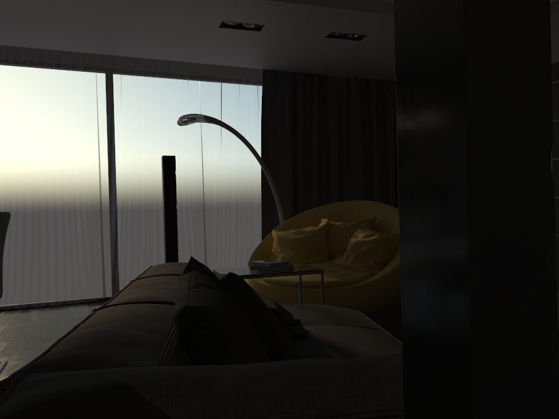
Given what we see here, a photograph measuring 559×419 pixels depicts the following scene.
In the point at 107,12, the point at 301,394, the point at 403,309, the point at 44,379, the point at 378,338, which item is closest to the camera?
the point at 403,309

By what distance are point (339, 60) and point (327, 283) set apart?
2.70m

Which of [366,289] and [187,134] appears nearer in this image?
[366,289]

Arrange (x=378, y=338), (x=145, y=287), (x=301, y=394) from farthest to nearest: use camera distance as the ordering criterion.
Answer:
(x=378, y=338), (x=145, y=287), (x=301, y=394)

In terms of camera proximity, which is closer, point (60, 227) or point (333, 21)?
point (333, 21)

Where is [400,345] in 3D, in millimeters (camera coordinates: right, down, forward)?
(474, 532, 2134)

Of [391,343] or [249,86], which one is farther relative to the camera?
[249,86]

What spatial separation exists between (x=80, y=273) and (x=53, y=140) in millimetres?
1398

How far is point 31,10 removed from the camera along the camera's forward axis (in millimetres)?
4418

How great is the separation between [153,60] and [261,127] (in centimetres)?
138

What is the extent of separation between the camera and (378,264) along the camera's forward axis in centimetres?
444

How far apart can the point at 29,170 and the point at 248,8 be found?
295 cm

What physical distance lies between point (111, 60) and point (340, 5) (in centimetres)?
289

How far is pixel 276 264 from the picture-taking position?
11.3ft

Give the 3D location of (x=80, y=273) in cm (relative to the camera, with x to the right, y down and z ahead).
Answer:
(-207, 67, 600)

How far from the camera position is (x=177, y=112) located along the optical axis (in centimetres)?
639

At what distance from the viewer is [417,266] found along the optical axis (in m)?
0.41

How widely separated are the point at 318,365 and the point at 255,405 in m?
0.14

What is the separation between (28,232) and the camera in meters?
5.81

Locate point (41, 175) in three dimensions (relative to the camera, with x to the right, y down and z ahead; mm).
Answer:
(-2398, -347, 5872)

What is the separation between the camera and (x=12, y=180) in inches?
227

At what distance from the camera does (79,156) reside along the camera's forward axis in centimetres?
595

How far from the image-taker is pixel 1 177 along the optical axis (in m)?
5.71
